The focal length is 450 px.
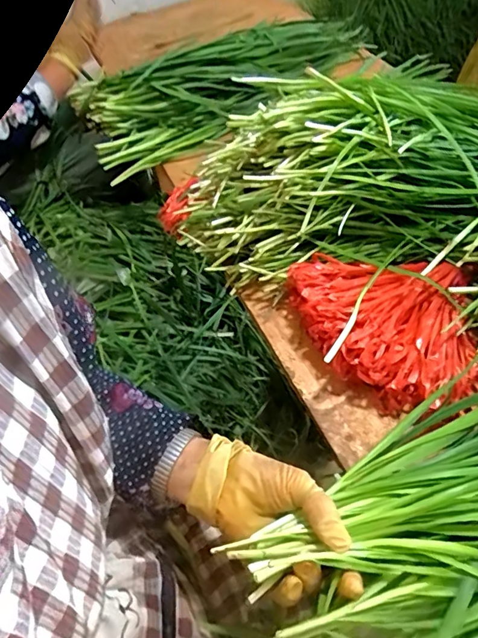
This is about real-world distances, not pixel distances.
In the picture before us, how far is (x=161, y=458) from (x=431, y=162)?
416 millimetres

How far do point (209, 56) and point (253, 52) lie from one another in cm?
7.9

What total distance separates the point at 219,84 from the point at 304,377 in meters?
0.529

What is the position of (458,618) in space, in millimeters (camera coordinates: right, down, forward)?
(139, 190, 284)

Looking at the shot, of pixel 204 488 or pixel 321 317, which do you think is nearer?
pixel 204 488

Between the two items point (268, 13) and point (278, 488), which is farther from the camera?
point (268, 13)

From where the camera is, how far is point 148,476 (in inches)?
14.14

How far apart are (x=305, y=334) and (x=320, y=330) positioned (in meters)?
0.043

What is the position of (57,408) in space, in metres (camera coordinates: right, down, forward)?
(-0.106, 0.052, 0.262)

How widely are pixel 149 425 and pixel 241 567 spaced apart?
18.6 cm

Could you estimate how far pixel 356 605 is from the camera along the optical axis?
289 mm

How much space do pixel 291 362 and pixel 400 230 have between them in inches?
7.42

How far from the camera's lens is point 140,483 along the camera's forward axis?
14.22 inches

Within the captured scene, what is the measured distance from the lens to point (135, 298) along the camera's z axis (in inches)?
31.49

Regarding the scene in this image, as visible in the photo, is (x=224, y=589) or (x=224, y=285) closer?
(x=224, y=589)

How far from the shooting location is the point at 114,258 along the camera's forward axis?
32.31 inches

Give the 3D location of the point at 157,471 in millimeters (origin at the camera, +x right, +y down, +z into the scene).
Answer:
(-65, 121, 357)

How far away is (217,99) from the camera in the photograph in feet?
2.356

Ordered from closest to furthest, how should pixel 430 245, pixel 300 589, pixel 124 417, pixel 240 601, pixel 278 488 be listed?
pixel 300 589 < pixel 278 488 < pixel 124 417 < pixel 240 601 < pixel 430 245

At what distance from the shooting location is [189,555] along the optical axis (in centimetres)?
44.3

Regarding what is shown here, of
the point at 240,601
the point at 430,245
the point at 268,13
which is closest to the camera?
the point at 240,601

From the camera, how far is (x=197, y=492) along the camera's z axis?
0.336 m

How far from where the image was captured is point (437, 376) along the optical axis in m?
0.411
